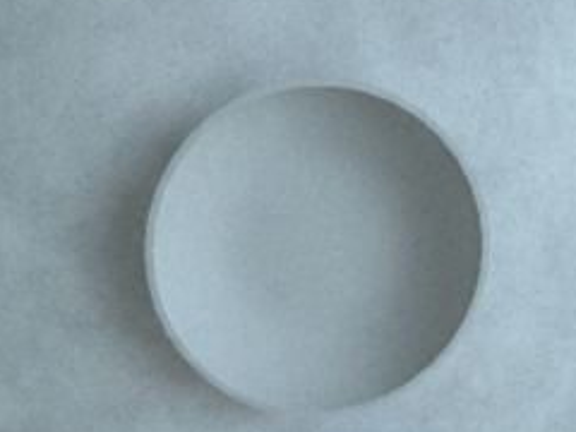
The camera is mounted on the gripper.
lens-to-pixel <75, 370> distance: 8.8 inches.
the bowl at pixel <318, 248> range from camera: 8.5 inches.
pixel <380, 301> distance from viewpoint: 8.7 inches.
pixel <334, 106> camera depth: 7.7 inches.
